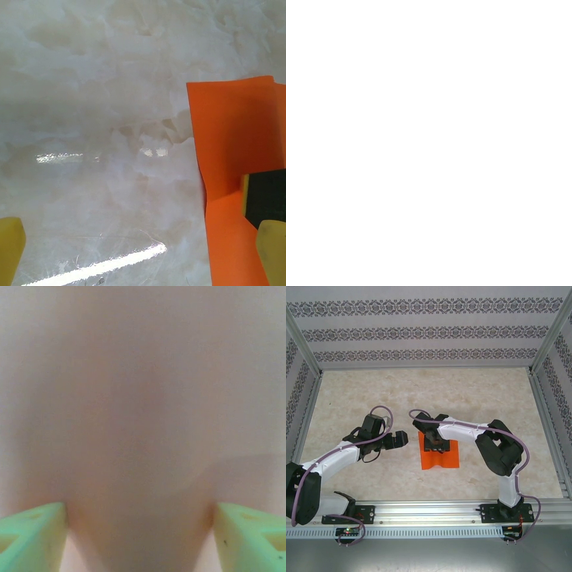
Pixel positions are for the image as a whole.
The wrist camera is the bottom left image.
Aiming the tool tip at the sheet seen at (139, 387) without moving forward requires 0 centimeters to the left and 4 centimeters up.
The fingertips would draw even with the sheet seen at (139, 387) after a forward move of 1 centimeter.
